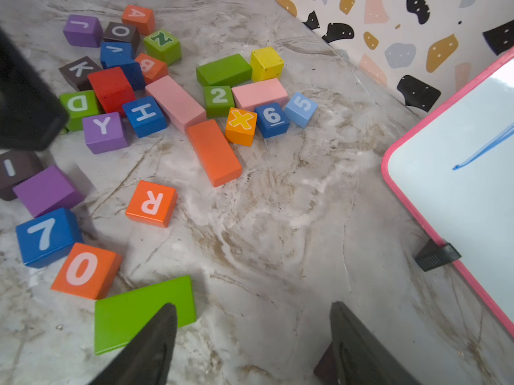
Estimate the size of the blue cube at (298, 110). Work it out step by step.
Physical size ~ 3.2 cm
Opposite edges: (292, 121), (307, 97)
Size in the image = sqrt((307 - 292)**2 + (121 - 97)**2) = 28 px
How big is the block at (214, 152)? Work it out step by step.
Physical size ~ 6.2 cm
Opposite edges: (199, 123), (229, 181)
Size in the image = sqrt((229 - 199)**2 + (181 - 123)**2) = 65 px
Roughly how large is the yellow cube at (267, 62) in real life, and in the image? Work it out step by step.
Physical size ~ 3.8 cm
Opposite edges: (250, 66), (283, 60)
Size in the image = sqrt((283 - 250)**2 + (66 - 60)**2) = 34 px
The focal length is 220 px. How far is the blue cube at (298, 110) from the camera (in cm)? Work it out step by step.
Distance = focal length * physical size / size in the image = 220 * 3.2 / 28 = 25.1 cm
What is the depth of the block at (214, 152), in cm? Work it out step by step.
Distance = focal length * physical size / size in the image = 220 * 6.2 / 65 = 21.0 cm
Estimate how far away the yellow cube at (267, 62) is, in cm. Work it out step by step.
Distance = focal length * physical size / size in the image = 220 * 3.8 / 34 = 24.6 cm
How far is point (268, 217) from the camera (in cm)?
20.0
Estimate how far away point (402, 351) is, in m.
0.171
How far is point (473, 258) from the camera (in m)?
0.182
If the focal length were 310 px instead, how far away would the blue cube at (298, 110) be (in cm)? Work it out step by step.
Distance = focal length * physical size / size in the image = 310 * 3.2 / 28 = 35.4 cm
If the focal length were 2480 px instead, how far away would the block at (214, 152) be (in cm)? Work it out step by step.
Distance = focal length * physical size / size in the image = 2480 * 6.2 / 65 = 236.6 cm
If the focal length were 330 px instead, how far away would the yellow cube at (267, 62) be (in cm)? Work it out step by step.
Distance = focal length * physical size / size in the image = 330 * 3.8 / 34 = 36.9 cm
